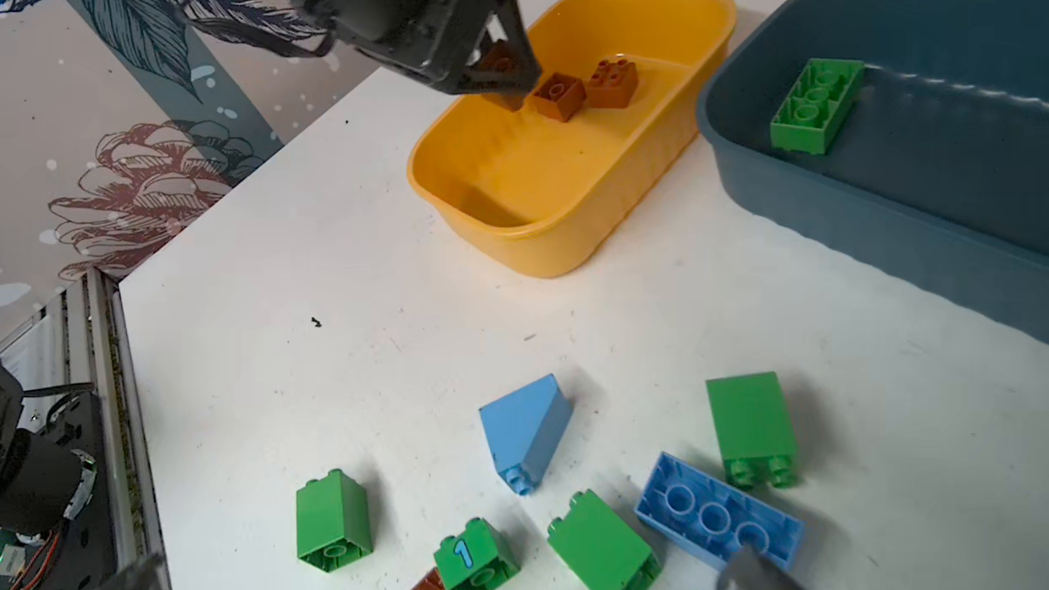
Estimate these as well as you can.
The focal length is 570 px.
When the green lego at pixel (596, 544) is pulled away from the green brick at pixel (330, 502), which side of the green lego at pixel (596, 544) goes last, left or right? left
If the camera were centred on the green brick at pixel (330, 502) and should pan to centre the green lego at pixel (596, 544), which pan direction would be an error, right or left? left
